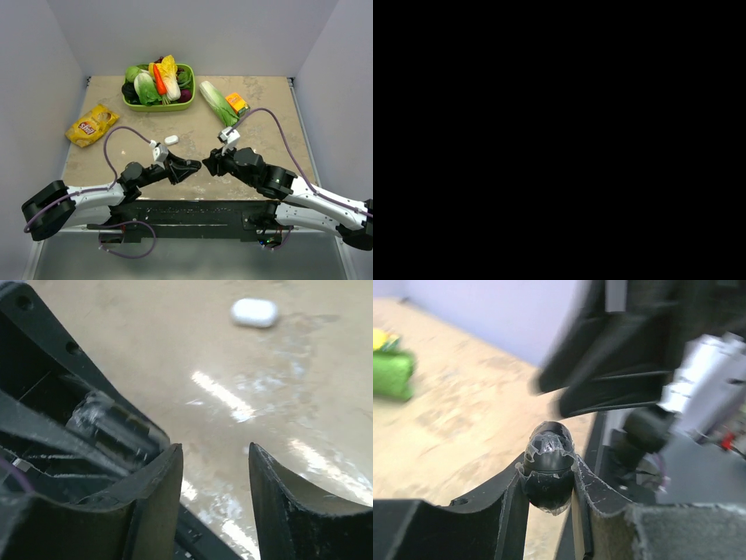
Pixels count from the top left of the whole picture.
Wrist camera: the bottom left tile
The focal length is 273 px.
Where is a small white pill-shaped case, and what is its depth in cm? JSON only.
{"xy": [253, 312], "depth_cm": 38.7}
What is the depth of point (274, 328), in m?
0.397
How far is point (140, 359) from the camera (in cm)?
43.7
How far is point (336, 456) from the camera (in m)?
0.332
